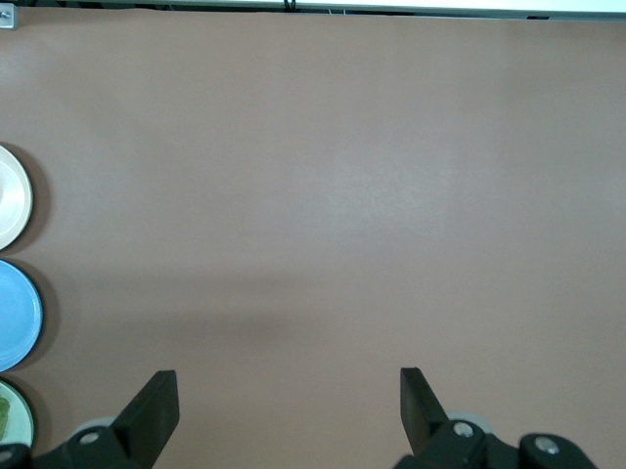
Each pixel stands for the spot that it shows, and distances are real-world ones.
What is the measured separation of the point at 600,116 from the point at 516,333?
394 millimetres

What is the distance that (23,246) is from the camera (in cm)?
64.6

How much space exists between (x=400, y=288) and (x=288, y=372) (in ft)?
0.790

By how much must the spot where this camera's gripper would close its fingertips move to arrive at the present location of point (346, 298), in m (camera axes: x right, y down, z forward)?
(0.064, 0.047, 0.482)

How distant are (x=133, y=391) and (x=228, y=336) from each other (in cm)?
19.3

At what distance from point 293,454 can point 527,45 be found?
806mm

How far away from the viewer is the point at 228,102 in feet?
2.098

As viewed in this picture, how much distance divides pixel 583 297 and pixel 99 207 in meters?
0.845

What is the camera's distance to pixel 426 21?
63.3 centimetres

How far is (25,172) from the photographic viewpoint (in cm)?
62.6

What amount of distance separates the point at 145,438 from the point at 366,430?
0.613 meters

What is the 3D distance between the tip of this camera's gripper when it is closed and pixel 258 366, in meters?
0.520

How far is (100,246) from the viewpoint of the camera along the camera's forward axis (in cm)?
64.6

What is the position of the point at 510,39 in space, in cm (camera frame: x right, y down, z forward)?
(32.9, -33.2, 63.2)

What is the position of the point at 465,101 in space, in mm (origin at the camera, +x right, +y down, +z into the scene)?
(253, -229, 636)

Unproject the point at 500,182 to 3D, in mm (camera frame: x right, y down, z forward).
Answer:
(314, -92, 639)

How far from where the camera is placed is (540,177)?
0.638 meters

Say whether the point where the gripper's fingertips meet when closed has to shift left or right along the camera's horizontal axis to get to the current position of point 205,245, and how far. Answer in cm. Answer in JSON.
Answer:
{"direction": "left", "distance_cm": 17.6}

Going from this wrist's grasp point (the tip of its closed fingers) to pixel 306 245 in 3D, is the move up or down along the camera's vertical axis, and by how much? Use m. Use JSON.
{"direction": "up", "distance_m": 0.043}

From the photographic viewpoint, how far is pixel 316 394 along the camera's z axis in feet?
2.131

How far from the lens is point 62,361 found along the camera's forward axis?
2.136 feet

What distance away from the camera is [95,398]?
65.2 centimetres
